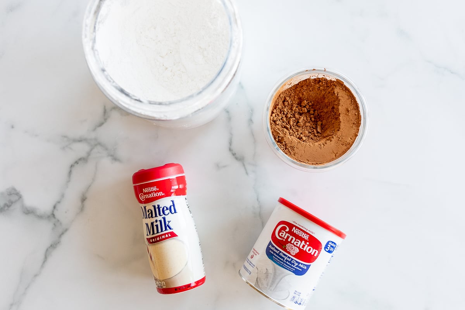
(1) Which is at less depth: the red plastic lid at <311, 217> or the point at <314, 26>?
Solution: red plastic lid at <311, 217>
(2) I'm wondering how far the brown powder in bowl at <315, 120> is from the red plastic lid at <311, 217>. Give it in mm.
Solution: 139
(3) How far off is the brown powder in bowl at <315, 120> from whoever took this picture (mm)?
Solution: 620
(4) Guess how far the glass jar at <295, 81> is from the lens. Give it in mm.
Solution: 613
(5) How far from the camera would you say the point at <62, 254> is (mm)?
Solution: 655
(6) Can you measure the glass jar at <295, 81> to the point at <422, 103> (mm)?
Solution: 196
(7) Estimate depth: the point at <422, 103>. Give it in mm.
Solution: 656
